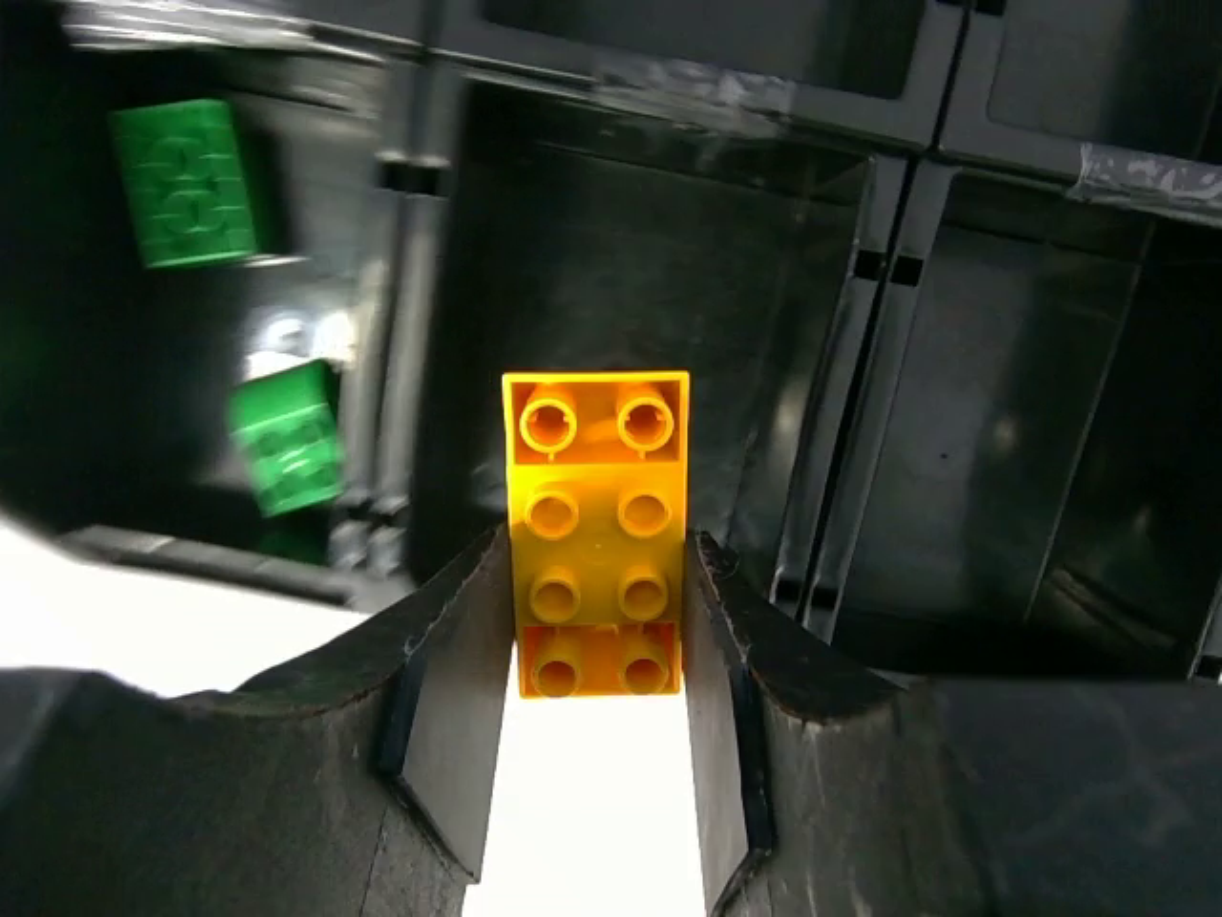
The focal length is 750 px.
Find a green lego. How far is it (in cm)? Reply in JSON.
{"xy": [281, 415], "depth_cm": 25.4}
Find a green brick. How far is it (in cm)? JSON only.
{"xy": [188, 195], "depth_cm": 23.6}
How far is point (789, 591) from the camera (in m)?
0.207
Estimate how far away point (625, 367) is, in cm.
26.8
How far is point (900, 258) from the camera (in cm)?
18.6
